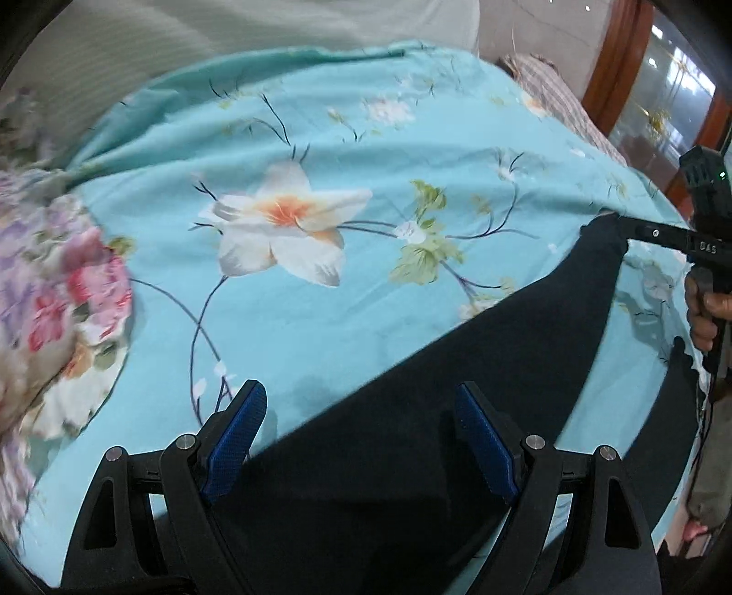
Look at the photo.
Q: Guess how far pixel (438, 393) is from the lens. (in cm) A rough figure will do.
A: 13 centimetres.
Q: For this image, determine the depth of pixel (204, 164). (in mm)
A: 170 millimetres.
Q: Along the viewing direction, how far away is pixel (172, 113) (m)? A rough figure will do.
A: 0.18 metres.
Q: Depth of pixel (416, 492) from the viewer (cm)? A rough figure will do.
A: 11 centimetres.
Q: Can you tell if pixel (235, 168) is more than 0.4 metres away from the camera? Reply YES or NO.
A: NO.
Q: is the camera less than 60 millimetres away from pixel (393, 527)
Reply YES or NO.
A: NO.
